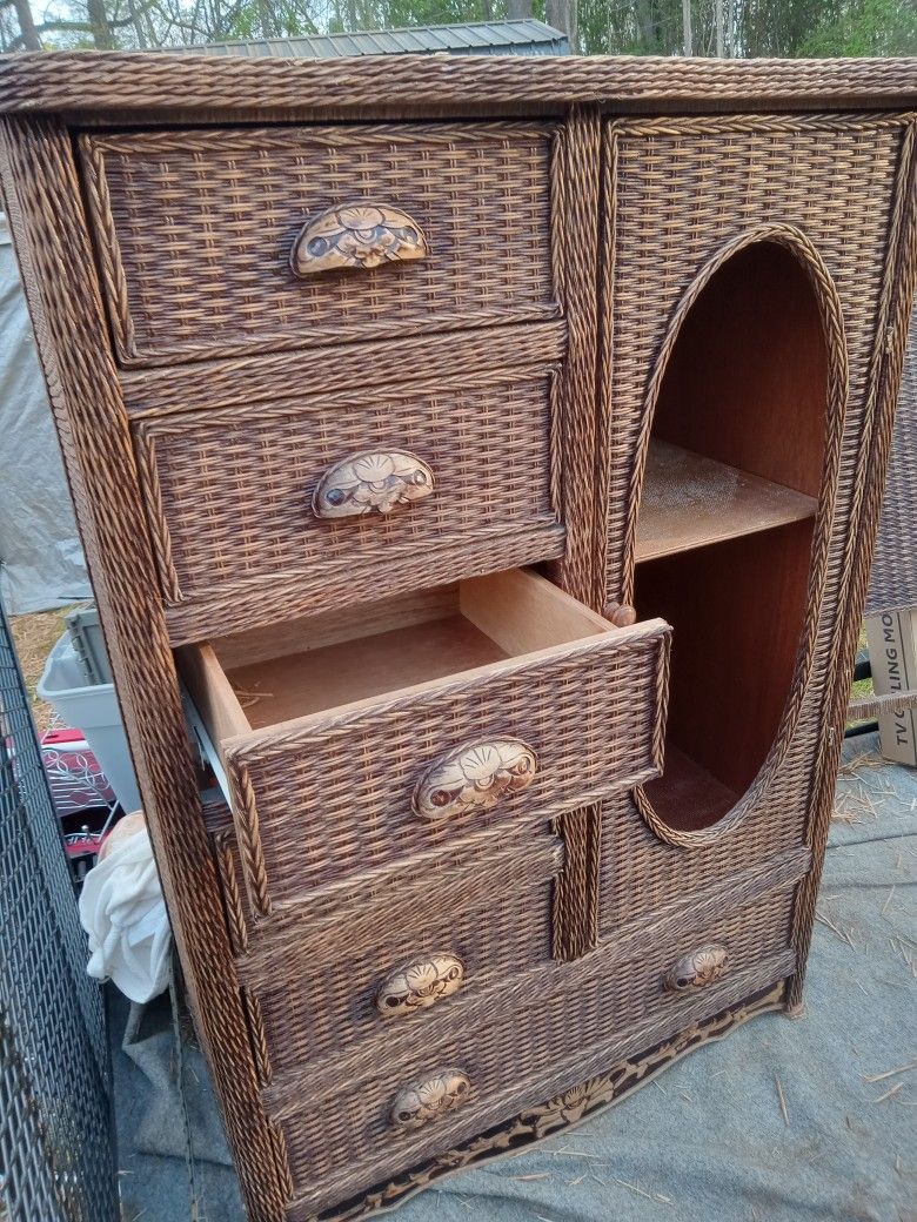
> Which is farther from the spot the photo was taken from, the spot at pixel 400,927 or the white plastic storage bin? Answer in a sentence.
That would be the white plastic storage bin.
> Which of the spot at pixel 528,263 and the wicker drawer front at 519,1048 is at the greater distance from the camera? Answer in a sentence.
The wicker drawer front at 519,1048 sits farther back.
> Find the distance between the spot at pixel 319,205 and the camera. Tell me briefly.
3.8 feet.
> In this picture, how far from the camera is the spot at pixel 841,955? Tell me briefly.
6.4 feet, roughly.
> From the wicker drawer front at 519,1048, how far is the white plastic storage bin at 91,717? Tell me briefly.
Somewhere around 2.9 feet.
